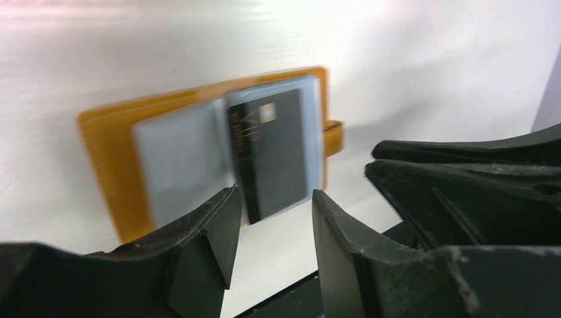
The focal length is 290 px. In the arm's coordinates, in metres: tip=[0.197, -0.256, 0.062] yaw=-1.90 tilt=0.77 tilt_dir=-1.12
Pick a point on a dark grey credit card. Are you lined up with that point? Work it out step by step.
Dark grey credit card: pixel (274, 156)
Going straight down, the gripper lands at: (240, 168)
Gap right in the image ~ 0.027 m
Gap up in the image ~ 0.003 m
Image right, in the arm's axes = (cos(yaw), sin(yaw)) = (cos(-1.90), sin(-1.90)) = (-0.323, -0.946)
Image up, in the arm's axes = (-sin(yaw), cos(yaw)) = (0.946, -0.323)
Move = gap right * image right + gap up * image up = 0.027 * (-0.323, -0.946) + 0.003 * (0.946, -0.323) = (-0.006, -0.027) m
Goal = tip + move = (0.197, -0.256) + (-0.006, -0.027) = (0.191, -0.283) m
Distance to move = sqrt((-0.006)**2 + (-0.027)**2) = 0.028 m
Lined up (within 0.02 m)? 0.028 >= 0.02, so no
